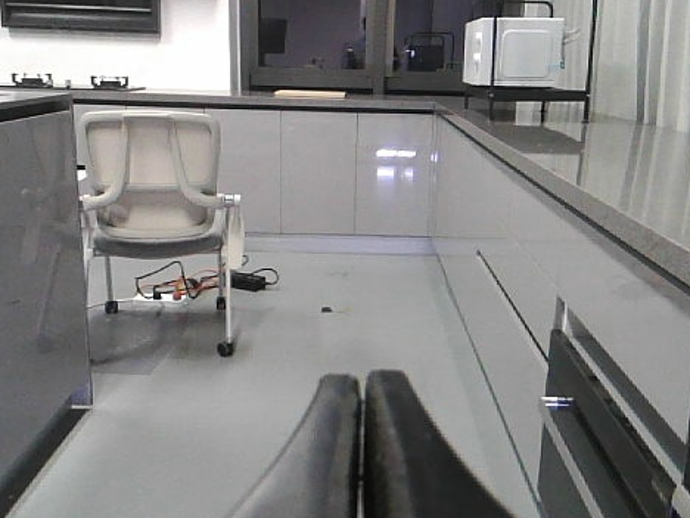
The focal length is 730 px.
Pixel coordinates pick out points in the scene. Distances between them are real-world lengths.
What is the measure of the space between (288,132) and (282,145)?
0.080 meters

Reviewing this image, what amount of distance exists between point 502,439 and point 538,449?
419mm

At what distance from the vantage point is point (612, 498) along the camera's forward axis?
1.105 m

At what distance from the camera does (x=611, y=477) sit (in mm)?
1142

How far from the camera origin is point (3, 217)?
1.665 meters

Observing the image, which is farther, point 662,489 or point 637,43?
point 637,43

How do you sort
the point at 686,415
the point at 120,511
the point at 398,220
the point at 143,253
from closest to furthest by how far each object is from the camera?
the point at 686,415, the point at 120,511, the point at 143,253, the point at 398,220

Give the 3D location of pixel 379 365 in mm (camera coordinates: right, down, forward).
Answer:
(121, 370, 2554)

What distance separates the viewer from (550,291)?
1513 millimetres

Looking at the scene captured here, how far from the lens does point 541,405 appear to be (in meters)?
1.493

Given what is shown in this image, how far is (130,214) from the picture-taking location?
8.451ft

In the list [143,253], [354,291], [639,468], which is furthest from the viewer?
[354,291]

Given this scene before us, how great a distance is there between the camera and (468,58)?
2.929m

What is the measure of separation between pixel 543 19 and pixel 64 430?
204.4 cm

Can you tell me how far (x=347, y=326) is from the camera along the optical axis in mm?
2941

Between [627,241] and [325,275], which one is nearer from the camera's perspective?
[627,241]

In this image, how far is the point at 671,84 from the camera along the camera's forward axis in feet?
7.872

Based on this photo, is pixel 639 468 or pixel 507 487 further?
pixel 507 487

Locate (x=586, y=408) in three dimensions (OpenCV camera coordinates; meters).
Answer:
(0.422, 0.260, 1.280)

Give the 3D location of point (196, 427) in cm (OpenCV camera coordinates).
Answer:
(-42.3, 48.0, 211.2)

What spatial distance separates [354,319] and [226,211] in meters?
0.731

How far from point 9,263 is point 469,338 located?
165.6 centimetres

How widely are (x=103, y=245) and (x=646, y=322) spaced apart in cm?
199.3
